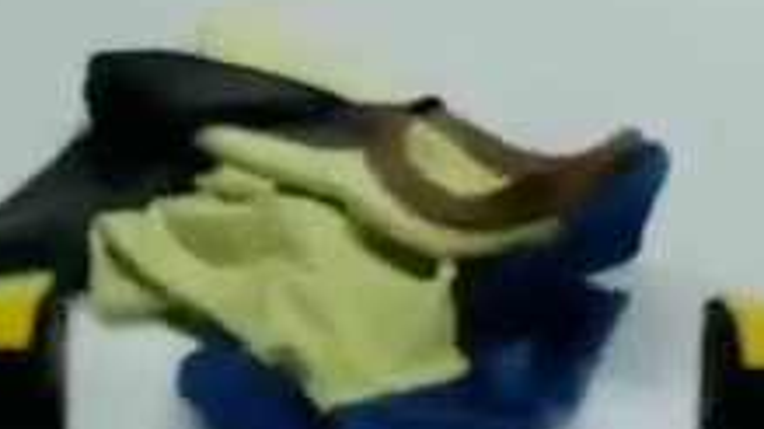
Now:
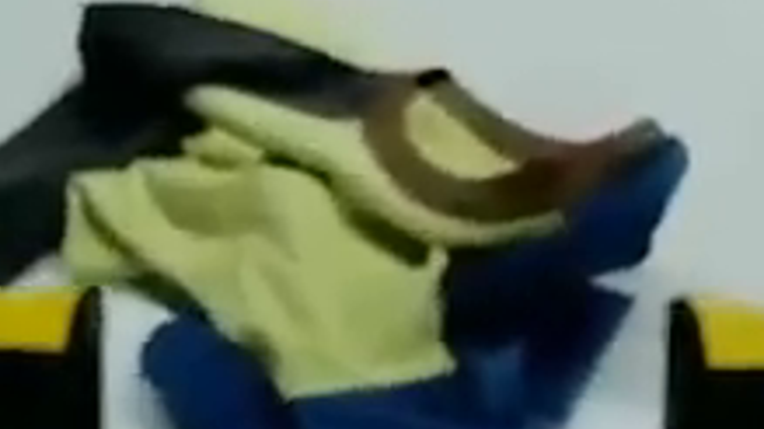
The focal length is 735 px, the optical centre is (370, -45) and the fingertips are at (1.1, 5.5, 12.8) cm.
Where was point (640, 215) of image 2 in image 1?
[628, 216]
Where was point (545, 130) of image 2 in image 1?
[536, 147]
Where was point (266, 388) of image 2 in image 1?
[302, 402]
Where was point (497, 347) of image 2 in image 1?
[507, 346]
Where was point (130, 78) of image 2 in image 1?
[141, 122]
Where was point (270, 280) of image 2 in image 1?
[294, 302]
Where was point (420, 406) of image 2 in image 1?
[439, 404]
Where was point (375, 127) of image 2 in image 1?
[378, 154]
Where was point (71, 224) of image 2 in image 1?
[96, 264]
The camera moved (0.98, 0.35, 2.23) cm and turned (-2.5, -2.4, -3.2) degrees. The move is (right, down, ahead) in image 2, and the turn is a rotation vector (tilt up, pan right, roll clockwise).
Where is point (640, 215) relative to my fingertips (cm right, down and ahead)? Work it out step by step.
Match in image 1: (628, 216)
Lens distortion: too large to triangulate
Depth by eye ~ 21.4 cm
Right of the camera ~ 8.6 cm
Down from the camera ~ 8.3 cm
From the fingertips = (right, down, depth) - fingertips = (8.6, 8.3, 21.4) - (1.1, 5.5, 12.8) = (7.5, 2.8, 8.6) cm
Would the fingertips close on that exact spot? no
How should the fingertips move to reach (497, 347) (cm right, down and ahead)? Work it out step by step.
Match in image 1: (507, 346)
Lens distortion: too large to triangulate
Depth by eye ~ 21.4 cm
Right of the camera ~ 4.1 cm
Down from the camera ~ 12.8 cm
From the fingertips = (right, down, depth) - fingertips = (4.1, 12.8, 21.4) - (1.1, 5.5, 12.8) = (3.0, 7.3, 8.6) cm
Would the fingertips close on that exact spot? no
